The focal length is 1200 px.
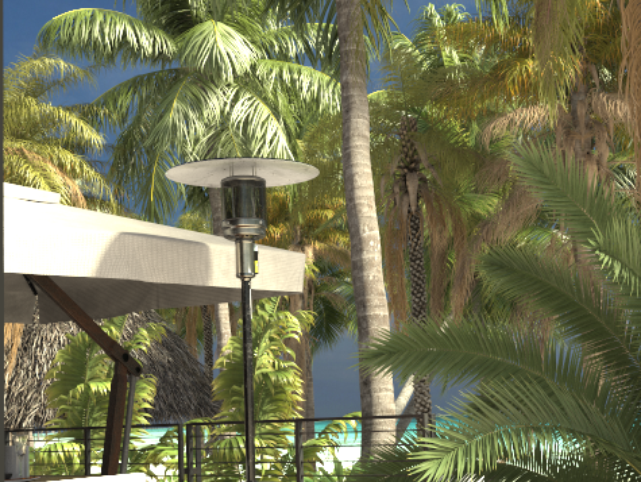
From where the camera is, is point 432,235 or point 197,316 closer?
point 432,235

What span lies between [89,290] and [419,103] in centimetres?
1700

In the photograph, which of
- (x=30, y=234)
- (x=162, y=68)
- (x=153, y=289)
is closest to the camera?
(x=30, y=234)

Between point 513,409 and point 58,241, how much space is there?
241cm

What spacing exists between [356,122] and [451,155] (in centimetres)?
757

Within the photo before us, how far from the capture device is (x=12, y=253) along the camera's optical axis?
517 centimetres

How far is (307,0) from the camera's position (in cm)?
1762

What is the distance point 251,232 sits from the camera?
5.47 metres

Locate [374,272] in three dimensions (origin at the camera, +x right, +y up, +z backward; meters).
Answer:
(0.64, -0.36, -14.05)

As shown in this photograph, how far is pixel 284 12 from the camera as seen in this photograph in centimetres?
1681

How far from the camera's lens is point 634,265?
6.02m

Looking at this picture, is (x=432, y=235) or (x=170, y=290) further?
(x=432, y=235)

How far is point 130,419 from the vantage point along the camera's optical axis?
23.0 ft

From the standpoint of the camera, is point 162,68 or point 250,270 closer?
point 250,270

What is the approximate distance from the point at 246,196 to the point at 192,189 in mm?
28490

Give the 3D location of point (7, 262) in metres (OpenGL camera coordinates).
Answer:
(-1.29, -0.09, -5.15)

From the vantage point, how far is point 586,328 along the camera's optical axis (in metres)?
7.88

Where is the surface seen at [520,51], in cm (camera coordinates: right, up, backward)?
(364, 345, -2165)

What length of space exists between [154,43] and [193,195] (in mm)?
4395

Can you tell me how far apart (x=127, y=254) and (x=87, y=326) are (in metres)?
1.38

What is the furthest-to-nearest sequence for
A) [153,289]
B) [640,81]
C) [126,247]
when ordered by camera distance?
[640,81] → [153,289] → [126,247]

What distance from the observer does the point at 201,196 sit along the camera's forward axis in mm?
33573

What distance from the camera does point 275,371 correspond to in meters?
13.0
